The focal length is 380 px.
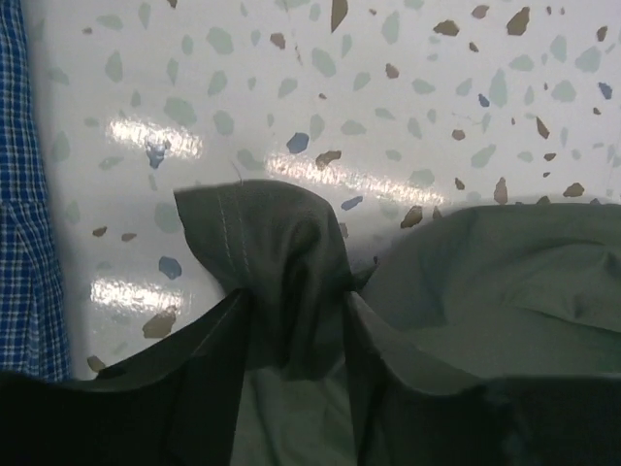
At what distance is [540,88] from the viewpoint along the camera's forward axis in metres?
0.282

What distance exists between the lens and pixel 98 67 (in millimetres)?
220

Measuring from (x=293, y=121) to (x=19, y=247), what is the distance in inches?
6.68

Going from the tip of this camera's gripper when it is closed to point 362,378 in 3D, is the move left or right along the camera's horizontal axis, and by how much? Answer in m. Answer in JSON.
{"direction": "right", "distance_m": 0.018}

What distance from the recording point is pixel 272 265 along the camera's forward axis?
174 millimetres

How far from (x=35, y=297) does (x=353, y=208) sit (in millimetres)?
190

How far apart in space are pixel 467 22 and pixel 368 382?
0.280 meters

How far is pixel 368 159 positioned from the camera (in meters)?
0.259

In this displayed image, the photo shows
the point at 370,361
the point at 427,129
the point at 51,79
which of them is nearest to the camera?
the point at 370,361

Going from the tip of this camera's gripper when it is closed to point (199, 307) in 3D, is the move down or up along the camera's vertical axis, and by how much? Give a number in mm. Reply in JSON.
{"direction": "down", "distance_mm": 21}

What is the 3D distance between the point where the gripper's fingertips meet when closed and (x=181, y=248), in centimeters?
12.0

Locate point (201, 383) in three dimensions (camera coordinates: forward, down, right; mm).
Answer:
(79, 31, -24)

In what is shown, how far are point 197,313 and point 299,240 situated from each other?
107 mm

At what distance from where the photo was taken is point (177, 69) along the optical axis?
0.229 m

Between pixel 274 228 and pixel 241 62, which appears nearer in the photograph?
pixel 274 228

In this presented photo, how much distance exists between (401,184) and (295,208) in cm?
11.0

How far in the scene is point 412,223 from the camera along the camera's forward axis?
10.60 inches

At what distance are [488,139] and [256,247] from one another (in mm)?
198

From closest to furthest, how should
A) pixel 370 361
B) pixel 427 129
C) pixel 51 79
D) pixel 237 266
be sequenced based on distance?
pixel 370 361, pixel 237 266, pixel 51 79, pixel 427 129

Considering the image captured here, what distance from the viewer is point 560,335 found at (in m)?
0.289

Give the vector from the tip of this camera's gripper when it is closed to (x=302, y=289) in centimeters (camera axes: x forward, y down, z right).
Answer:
(2.8, 0.1, 0.1)

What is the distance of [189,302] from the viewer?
0.242m

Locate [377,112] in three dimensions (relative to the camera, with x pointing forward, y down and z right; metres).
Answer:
(0.257, -0.084, 0.042)

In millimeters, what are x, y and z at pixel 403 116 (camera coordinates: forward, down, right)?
(261, -83, 60)

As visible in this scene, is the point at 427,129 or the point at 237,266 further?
the point at 427,129

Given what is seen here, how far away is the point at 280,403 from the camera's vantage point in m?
0.255
